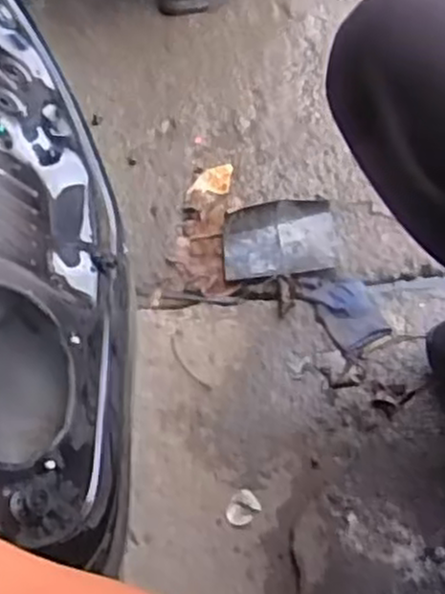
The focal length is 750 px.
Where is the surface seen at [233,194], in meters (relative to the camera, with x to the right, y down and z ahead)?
(0.014, -0.139, 1.008)

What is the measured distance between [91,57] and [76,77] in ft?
0.147

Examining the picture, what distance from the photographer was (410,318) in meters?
0.857

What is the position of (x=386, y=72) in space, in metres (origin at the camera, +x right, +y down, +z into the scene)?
(0.107, -0.147, 0.484)

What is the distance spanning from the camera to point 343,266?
3.000 feet

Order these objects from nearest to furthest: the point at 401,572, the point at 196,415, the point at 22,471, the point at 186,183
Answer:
the point at 22,471 → the point at 401,572 → the point at 196,415 → the point at 186,183

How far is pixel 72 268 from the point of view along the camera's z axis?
717mm

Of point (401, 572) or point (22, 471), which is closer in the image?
point (22, 471)

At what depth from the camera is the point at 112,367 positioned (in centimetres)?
70.5

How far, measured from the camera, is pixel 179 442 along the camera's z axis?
804 millimetres

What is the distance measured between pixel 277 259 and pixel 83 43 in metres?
0.542

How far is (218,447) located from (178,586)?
0.147m

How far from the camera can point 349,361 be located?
83.7 centimetres

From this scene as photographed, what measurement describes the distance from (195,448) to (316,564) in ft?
0.561

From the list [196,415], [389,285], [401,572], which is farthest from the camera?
[389,285]

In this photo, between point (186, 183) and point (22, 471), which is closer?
point (22, 471)

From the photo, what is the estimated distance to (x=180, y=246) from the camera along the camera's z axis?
943mm

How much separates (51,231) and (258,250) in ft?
0.960

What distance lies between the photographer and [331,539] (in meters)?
0.712

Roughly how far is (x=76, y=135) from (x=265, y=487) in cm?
42.8

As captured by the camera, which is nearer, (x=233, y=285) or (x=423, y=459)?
(x=423, y=459)

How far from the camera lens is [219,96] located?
1.143 meters

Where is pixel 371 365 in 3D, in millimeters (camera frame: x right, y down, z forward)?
(164, 74, 834)
